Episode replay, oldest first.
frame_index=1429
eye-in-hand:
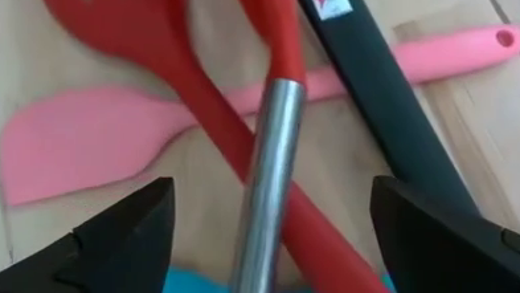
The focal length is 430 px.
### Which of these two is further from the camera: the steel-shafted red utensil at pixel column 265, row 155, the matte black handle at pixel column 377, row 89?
The matte black handle.

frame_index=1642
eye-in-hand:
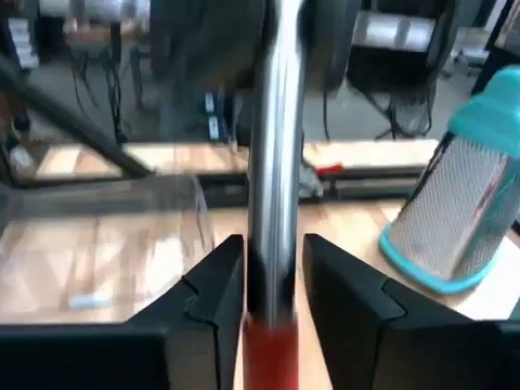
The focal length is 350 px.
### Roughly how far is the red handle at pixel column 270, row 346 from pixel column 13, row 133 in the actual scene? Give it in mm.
488mm.

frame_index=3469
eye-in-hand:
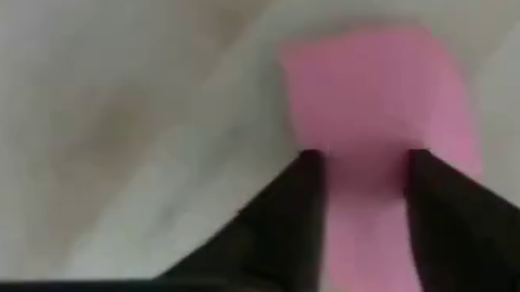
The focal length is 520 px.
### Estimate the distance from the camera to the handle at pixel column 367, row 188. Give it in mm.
100mm.

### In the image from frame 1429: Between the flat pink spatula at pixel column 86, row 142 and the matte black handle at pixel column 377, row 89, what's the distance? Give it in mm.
109mm.

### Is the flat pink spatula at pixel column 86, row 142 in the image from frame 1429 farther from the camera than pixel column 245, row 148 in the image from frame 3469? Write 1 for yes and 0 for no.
1

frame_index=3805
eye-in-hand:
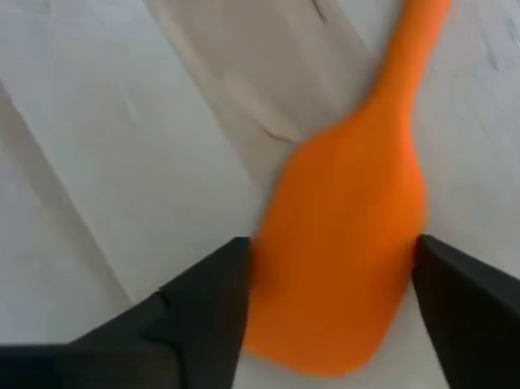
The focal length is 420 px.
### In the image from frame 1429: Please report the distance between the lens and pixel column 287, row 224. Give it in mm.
143mm.

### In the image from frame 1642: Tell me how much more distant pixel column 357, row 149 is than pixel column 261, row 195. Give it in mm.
597mm.

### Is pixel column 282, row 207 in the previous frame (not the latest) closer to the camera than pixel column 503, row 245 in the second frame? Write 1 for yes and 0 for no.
1

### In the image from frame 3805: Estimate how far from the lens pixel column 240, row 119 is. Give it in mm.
88mm.

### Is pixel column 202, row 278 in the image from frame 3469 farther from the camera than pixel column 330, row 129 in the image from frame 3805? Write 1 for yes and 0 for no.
0

